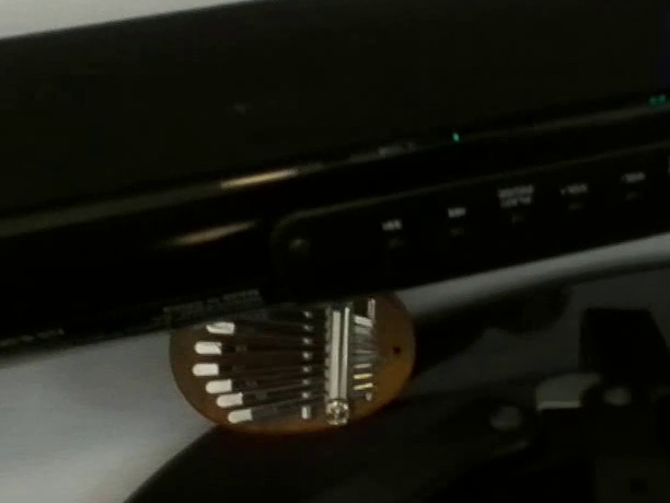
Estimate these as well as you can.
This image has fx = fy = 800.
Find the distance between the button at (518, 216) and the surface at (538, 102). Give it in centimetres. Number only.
2.3
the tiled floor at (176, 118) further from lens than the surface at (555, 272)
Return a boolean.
can't see any tiled floor
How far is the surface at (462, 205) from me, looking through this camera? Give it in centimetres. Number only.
15.7
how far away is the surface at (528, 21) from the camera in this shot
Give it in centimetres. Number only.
16.6
